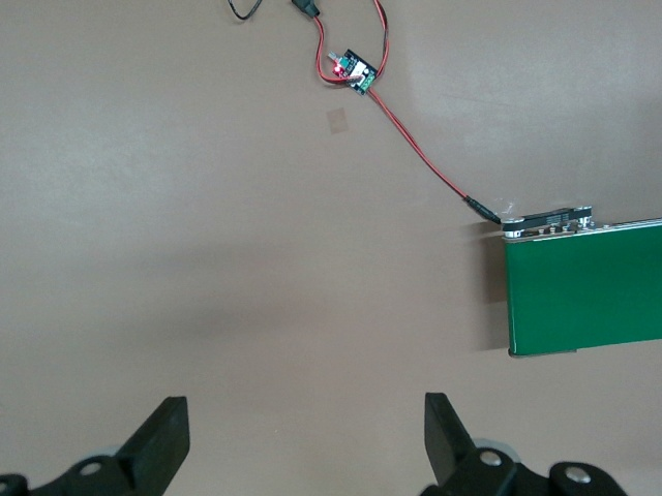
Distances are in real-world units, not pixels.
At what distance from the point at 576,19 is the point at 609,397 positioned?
0.529 meters

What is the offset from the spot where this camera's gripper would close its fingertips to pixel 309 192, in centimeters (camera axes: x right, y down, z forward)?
(-2.3, -14.4, 38.2)

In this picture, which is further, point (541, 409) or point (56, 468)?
point (56, 468)

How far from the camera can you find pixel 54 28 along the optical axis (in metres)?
0.511

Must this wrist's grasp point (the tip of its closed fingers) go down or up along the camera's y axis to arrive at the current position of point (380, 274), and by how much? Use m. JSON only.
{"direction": "up", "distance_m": 0.031}

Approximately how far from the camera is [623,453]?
61.2 centimetres

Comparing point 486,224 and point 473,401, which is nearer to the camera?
point 486,224

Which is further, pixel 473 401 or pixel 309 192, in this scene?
pixel 473 401

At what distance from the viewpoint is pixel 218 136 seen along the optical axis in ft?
1.752

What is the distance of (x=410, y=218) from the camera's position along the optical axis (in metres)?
0.549

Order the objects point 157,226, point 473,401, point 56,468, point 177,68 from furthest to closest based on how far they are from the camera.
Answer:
1. point 56,468
2. point 473,401
3. point 157,226
4. point 177,68

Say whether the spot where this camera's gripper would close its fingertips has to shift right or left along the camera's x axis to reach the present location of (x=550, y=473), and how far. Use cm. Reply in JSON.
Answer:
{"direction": "right", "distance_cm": 6.6}

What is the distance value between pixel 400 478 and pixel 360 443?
0.090m

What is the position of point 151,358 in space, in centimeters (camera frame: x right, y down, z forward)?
(-27.6, 16.0, 60.2)

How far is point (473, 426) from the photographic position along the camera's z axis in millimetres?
610

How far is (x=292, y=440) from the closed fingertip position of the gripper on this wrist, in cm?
51.8

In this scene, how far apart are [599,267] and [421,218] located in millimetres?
223

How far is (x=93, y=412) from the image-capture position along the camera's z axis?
0.624 meters

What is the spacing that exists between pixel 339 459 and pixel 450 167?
47.3cm

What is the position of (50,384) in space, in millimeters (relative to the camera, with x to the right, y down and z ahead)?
(-440, 205, 616)

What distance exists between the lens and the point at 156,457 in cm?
12.3

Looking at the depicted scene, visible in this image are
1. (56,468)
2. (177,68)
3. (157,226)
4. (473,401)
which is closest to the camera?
(177,68)

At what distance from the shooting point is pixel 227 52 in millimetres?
512

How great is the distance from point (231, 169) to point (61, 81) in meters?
0.249

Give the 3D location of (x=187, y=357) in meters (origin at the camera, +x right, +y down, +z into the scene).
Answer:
(-0.220, 0.157, 0.600)

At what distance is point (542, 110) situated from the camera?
20.29 inches

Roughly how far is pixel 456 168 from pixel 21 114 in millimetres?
588
